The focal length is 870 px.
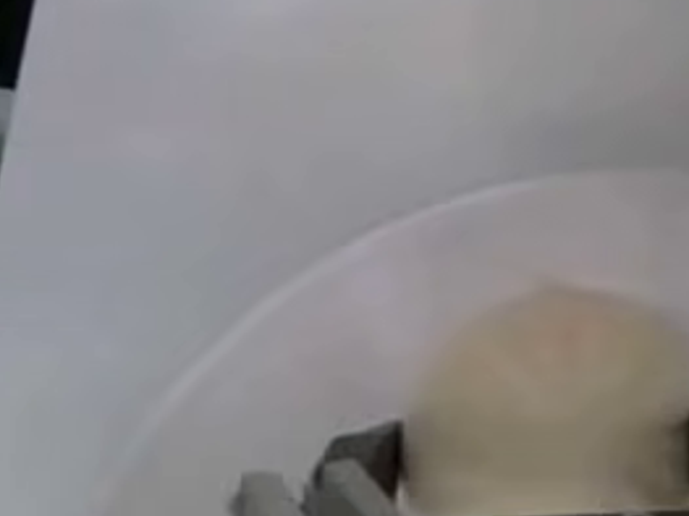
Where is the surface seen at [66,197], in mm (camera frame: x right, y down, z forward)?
(-81, -18, 274)

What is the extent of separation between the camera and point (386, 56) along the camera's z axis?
263 millimetres

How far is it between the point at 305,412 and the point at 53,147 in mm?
114

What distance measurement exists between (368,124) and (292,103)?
24 millimetres

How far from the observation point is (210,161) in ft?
0.880

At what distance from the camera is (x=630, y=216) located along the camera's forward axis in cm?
22.1

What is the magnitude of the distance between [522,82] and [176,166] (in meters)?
0.106

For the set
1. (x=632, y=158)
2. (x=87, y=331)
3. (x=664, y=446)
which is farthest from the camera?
(x=87, y=331)

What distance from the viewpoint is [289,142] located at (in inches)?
10.42

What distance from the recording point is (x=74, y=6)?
28.2 cm

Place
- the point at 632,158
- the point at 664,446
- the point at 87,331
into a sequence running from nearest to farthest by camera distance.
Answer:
the point at 664,446 < the point at 632,158 < the point at 87,331

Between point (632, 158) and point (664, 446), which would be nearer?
point (664, 446)

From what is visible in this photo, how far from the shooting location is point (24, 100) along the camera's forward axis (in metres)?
0.280

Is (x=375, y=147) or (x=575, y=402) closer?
(x=575, y=402)

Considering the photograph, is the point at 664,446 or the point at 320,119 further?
the point at 320,119

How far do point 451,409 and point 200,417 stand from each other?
0.067m

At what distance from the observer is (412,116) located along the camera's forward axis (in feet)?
0.849

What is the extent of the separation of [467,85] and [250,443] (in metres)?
0.120

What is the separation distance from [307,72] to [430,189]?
2.07 inches

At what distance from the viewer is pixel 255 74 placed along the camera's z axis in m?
0.270

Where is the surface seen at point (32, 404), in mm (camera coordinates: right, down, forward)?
(-88, 42, 268)

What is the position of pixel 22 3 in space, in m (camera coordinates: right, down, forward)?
(-0.271, -0.218, 0.794)

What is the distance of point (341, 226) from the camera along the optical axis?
0.258 metres
